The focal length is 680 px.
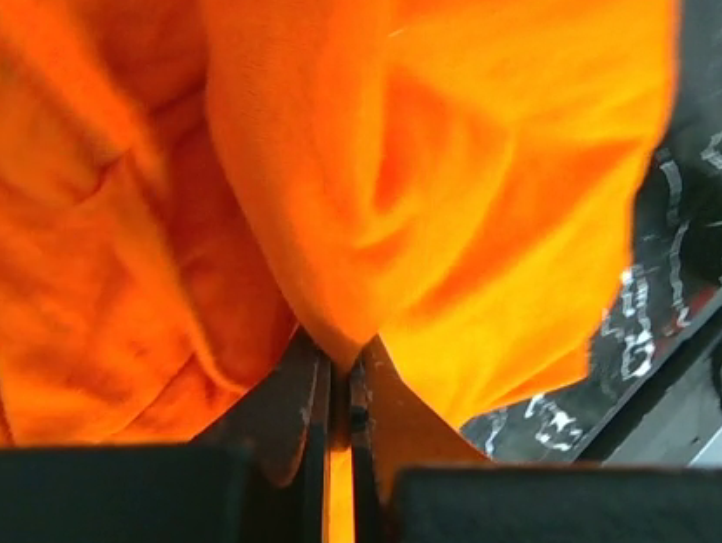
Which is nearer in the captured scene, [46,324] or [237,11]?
[237,11]

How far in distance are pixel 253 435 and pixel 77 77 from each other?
2.89 inches

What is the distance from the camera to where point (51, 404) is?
0.484 ft

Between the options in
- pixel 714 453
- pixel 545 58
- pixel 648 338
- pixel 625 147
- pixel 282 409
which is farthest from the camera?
pixel 714 453

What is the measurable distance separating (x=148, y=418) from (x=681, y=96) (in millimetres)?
243

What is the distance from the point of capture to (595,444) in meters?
0.400

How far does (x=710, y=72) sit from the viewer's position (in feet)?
0.930

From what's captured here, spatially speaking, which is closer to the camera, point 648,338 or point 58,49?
point 58,49

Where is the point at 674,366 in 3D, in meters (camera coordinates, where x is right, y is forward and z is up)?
(0.192, 0.417, -0.058)

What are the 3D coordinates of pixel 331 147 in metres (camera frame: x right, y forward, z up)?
(-0.005, 0.120, 0.022)

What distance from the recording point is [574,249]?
20.1cm

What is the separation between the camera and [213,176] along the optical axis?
0.467ft

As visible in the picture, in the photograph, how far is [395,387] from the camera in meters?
0.105

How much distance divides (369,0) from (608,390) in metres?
0.310

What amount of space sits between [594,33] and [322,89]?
0.086 meters

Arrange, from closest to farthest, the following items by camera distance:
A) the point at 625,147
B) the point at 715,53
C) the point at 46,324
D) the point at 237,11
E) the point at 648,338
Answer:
the point at 237,11, the point at 46,324, the point at 625,147, the point at 715,53, the point at 648,338

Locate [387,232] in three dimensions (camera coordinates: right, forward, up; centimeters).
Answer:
(0.5, 13.6, 0.8)

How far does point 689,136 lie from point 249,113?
0.246m

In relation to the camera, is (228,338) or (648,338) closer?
(228,338)

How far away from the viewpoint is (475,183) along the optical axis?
163mm

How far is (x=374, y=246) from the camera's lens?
133mm

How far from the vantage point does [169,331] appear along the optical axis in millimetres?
151

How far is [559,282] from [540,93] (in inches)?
2.39
